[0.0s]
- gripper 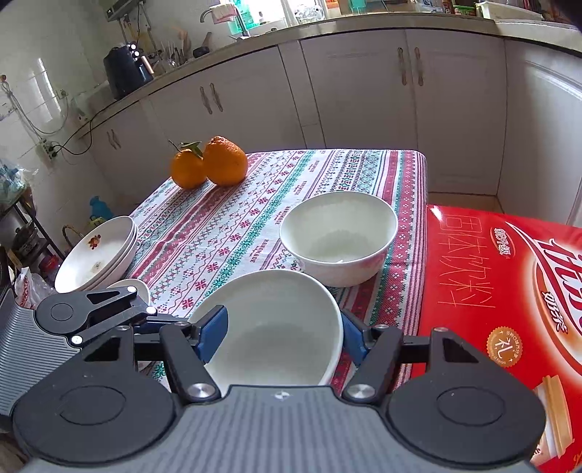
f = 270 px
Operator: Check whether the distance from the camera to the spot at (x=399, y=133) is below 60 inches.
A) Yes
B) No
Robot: A
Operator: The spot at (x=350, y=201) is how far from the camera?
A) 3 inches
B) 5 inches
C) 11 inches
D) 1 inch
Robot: C
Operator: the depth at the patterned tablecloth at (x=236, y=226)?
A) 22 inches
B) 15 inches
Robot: B
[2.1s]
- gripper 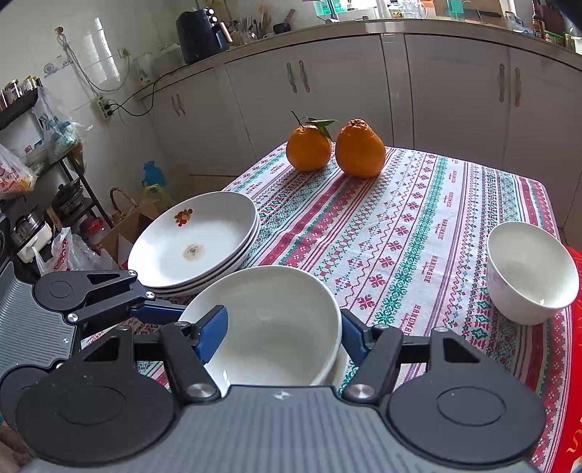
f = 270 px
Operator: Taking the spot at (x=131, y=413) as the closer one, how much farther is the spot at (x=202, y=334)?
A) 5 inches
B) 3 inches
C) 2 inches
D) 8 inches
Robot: B
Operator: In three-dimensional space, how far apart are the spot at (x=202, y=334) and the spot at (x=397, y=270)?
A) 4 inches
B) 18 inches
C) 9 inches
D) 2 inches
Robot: C
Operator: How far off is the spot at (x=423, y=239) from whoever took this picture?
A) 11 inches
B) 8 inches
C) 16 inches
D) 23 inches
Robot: A
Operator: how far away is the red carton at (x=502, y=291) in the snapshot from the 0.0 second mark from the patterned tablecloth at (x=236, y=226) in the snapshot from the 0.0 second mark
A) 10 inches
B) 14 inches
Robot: B
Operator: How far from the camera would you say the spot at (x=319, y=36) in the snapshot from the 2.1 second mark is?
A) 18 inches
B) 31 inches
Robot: B
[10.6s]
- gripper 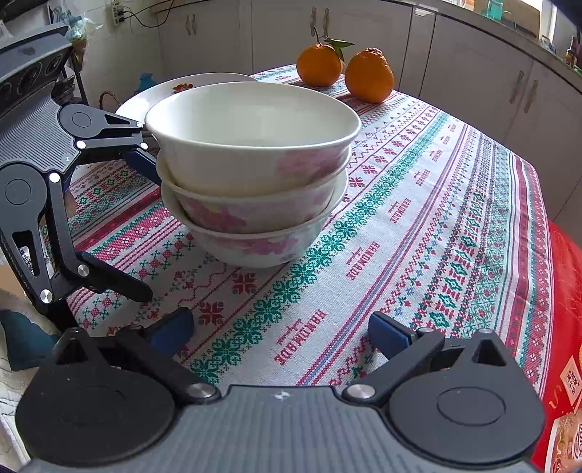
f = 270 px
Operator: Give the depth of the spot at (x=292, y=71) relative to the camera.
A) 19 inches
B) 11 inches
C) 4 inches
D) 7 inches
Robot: A
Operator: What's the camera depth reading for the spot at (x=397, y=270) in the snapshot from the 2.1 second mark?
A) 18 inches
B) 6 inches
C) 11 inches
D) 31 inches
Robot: C
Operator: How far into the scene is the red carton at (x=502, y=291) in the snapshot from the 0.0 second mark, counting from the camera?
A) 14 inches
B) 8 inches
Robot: B
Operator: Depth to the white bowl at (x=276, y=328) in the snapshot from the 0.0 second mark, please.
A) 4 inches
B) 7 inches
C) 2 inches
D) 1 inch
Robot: B
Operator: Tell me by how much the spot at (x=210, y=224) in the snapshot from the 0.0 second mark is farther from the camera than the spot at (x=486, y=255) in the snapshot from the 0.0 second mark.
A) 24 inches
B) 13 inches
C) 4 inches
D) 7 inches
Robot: D
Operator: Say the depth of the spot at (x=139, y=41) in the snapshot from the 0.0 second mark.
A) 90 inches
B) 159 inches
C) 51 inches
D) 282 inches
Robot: C
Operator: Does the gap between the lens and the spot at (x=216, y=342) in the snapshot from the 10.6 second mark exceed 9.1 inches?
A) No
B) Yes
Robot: A
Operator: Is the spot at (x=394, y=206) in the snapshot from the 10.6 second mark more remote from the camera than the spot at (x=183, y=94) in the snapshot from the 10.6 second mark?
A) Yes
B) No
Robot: A
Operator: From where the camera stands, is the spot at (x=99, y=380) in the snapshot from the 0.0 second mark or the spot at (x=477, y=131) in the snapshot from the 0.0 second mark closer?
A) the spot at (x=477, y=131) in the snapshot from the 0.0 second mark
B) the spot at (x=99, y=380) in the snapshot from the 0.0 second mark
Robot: B
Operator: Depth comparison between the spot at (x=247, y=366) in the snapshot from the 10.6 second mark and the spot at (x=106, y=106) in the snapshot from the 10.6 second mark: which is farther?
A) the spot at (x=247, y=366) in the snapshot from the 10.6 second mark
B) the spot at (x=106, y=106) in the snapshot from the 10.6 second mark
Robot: B
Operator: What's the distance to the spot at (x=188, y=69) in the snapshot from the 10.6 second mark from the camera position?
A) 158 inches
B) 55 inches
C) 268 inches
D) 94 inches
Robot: B
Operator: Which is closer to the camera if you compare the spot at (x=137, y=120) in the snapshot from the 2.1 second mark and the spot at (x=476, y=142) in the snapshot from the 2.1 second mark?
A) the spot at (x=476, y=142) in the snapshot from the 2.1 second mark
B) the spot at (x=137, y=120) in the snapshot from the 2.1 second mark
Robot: A
